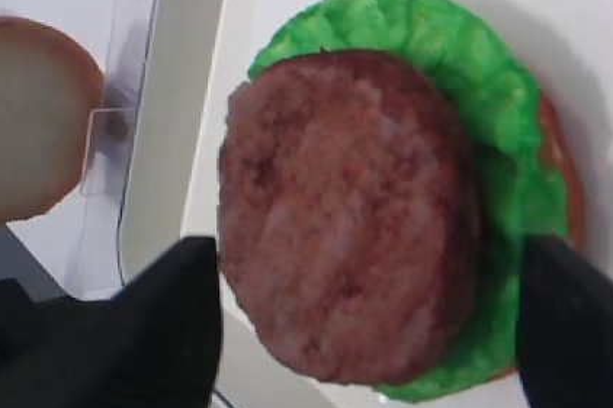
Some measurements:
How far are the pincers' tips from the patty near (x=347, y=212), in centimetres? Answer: Around 4.0 cm.
